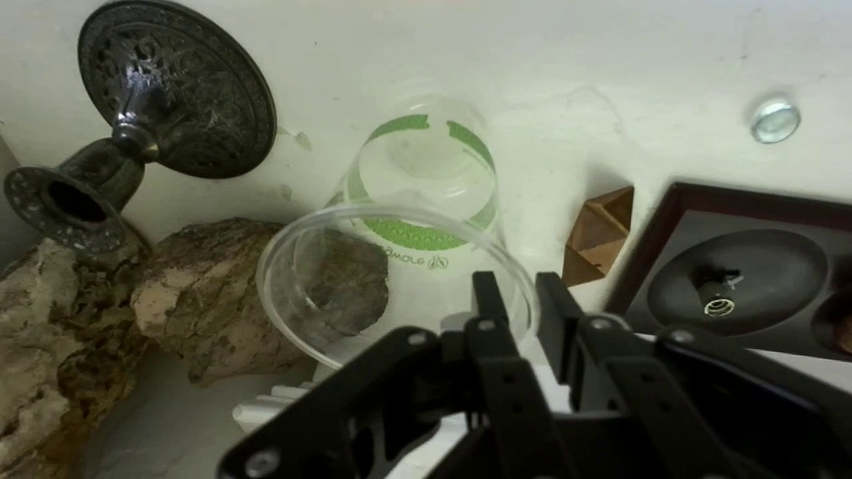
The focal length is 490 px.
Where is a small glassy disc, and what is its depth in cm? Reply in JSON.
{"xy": [775, 121], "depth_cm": 20.6}
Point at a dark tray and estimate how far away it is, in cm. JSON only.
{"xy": [765, 207], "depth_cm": 23.6}
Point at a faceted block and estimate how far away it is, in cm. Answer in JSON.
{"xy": [602, 229], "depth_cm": 24.6}
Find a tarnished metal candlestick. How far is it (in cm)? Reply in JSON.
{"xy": [140, 130], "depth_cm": 20.5}
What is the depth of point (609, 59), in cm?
20.1
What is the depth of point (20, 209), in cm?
18.0
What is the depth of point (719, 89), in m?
0.205
